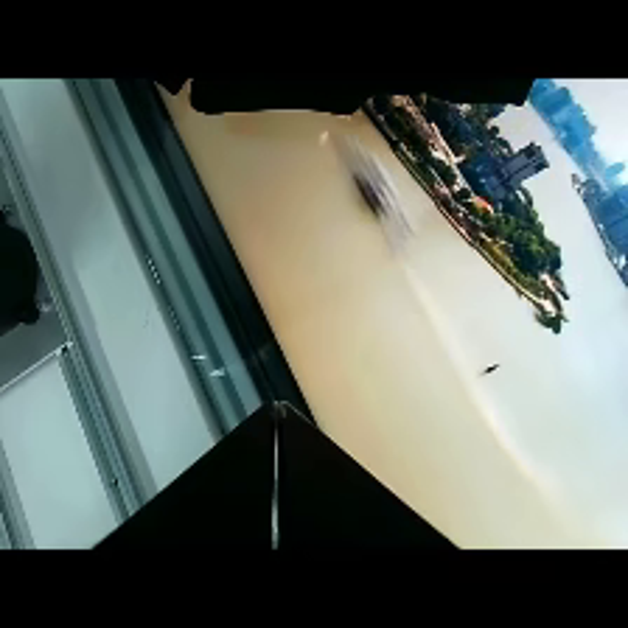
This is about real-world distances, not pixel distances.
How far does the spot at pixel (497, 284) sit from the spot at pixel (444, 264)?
Approximately 0.035m.

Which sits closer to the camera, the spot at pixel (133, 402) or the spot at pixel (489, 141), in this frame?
The spot at pixel (489, 141).

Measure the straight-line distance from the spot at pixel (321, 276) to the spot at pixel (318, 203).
Approximately 0.052m.

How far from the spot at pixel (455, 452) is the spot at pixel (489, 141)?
Approximately 0.192m.

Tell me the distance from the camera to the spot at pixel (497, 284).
Approximately 0.384m.

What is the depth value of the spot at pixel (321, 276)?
Approximately 0.444m.

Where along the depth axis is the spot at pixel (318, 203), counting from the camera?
Approximately 0.451m.

